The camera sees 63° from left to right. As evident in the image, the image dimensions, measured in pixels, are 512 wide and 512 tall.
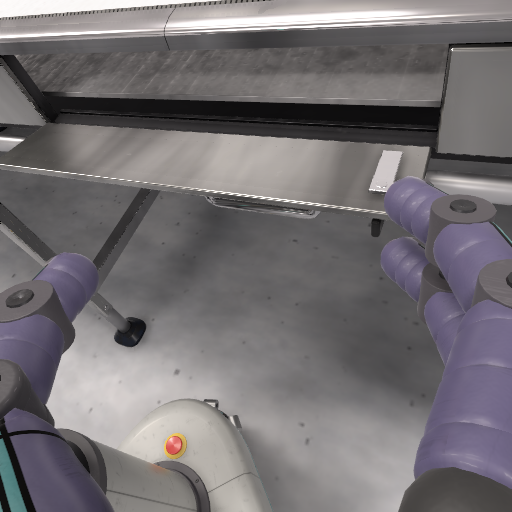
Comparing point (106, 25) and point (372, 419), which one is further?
point (372, 419)

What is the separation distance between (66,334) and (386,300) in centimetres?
116.9

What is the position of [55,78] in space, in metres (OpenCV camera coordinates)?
(-0.295, -0.261, 0.615)

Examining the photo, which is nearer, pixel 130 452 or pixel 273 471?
pixel 130 452

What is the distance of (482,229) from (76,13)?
1.735 ft

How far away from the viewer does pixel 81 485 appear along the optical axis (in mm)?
49

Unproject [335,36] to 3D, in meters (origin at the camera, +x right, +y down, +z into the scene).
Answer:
(0.064, -0.177, 0.338)

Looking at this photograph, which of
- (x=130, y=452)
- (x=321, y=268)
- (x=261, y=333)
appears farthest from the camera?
(x=321, y=268)

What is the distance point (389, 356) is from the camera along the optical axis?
3.557 feet

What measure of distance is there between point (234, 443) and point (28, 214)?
1.452 metres

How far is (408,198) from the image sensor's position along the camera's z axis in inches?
3.28

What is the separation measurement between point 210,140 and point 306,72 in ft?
0.441

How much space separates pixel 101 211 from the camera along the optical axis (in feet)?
5.520

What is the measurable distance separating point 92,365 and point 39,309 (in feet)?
4.364

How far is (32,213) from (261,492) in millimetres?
1519

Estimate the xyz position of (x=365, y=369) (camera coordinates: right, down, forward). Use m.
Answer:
(0.283, 0.293, 1.080)

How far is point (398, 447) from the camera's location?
37.86 inches

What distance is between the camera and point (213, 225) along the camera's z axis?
58.82 inches

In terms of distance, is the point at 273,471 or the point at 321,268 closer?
the point at 273,471

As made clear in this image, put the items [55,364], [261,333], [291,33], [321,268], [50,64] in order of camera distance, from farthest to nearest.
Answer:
[321,268], [261,333], [50,64], [291,33], [55,364]

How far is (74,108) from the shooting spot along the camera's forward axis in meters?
0.638

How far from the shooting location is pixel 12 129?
7.343 feet

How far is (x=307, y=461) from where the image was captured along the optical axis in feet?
3.247
